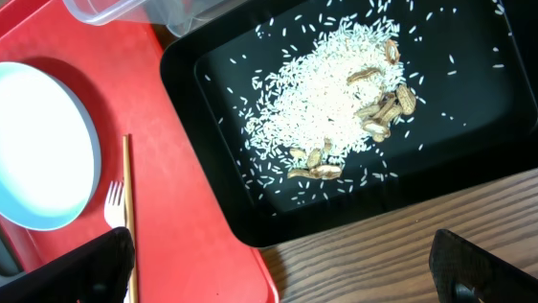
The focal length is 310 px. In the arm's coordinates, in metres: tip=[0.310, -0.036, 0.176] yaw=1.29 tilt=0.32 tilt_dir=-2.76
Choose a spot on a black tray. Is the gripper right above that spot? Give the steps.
Black tray: at (519, 107)
Where the gripper would land: (324, 134)
Error right in the image ≈ 0.148 m
Error up in the image ≈ 0.027 m
Image right, in the arm's axes = (cos(yaw), sin(yaw)) = (cos(1.29), sin(1.29)) = (0.277, 0.961)
Image up, in the arm's axes = (-sin(yaw), cos(yaw)) = (-0.961, 0.277)
Move = error right × image right + error up × image up = 0.148 × (0.277, 0.961) + 0.027 × (-0.961, 0.277) = (0.015, 0.150) m
Target = tip + move = (0.310, -0.036) + (0.015, 0.150) = (0.325, 0.114) m
Length of the move = √(0.015² + 0.150²) = 0.151 m
Lined up (within 0.02 m)? 0.151 ≥ 0.02, so no
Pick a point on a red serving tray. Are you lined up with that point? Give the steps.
Red serving tray: at (198, 268)
Where the gripper would land: (324, 134)
Error right in the image ≈ -0.129 m
Error up in the image ≈ -0.152 m
Image right, in the arm's axes = (cos(yaw), sin(yaw)) = (cos(1.29), sin(1.29)) = (0.277, 0.961)
Image up, in the arm's axes = (-sin(yaw), cos(yaw)) = (-0.961, 0.277)
Move = error right × image right + error up × image up = -0.129 × (0.277, 0.961) + (-0.152) × (-0.961, 0.277) = (0.110, -0.166) m
Target = tip + move = (0.310, -0.036) + (0.110, -0.166) = (0.420, -0.202) m
Length of the move = √(0.110² + (-0.166)²) = 0.199 m
Lined up (within 0.02 m)? 0.199 ≥ 0.02, so no
